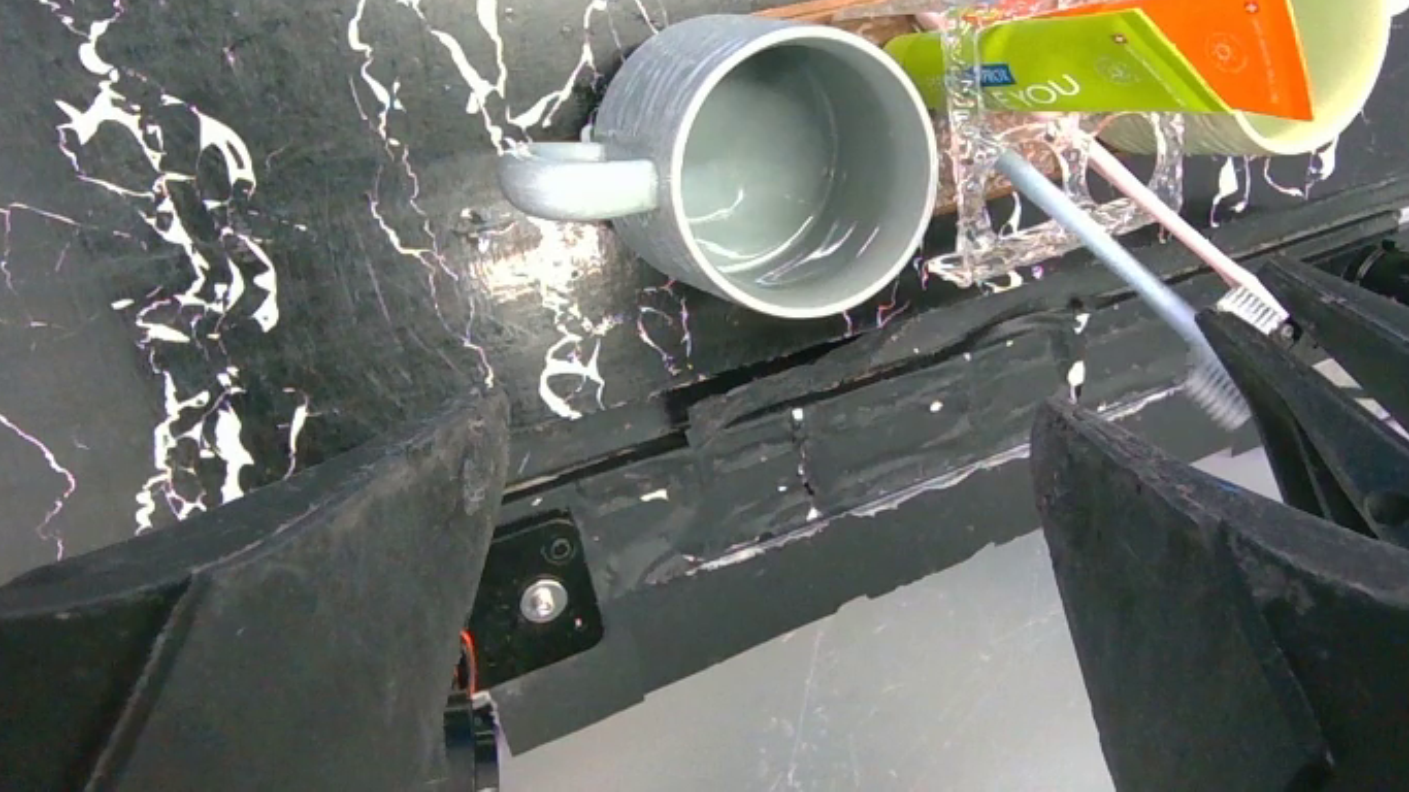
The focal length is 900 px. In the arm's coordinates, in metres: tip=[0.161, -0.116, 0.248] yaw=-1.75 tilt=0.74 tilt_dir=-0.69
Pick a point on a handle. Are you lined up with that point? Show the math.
Handle: at (568, 184)
Spot straight below the gripper: (533, 219)
Error right in the image ≈ -0.006 m, ignoring height (the point only appears right of the landing spot because of the viewpoint)
Error up in the image ≈ 0.025 m
Image right, in the arm's axes = (cos(yaw), sin(yaw)) = (cos(-1.75), sin(-1.75)) = (-0.178, -0.984)
Image up, in the arm's axes = (-sin(yaw), cos(yaw)) = (0.984, -0.178)
Move = error right × image right + error up × image up = -0.006 × (-0.178, -0.984) + 0.025 × (0.984, -0.178) = (0.026, 0.001) m
Goal = tip + move = (0.161, -0.116) + (0.026, 0.001) = (0.187, -0.115) m
Length of the move = √(0.026² + 0.001²) = 0.026 m
Lined up (within 0.02 m)? 0.026 ≥ 0.02, so no
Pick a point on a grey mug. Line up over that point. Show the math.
Grey mug: at (749, 163)
Spot straight below the gripper: (533, 219)
Error right in the image ≈ 0.086 m
Error up in the image ≈ 0.021 m
Image right, in the arm's axes = (cos(yaw), sin(yaw)) = (cos(-1.75), sin(-1.75)) = (-0.178, -0.984)
Image up, in the arm's axes = (-sin(yaw), cos(yaw)) = (0.984, -0.178)
Move = error right × image right + error up × image up = 0.086 × (-0.178, -0.984) + 0.021 × (0.984, -0.178) = (0.005, -0.088) m
Goal = tip + move = (0.161, -0.116) + (0.005, -0.088) = (0.166, -0.204) m
Length of the move = √(0.005² + (-0.088)²) = 0.088 m
Lined up before moving (within 0.02 m)? 0.088 ≥ 0.02, so no
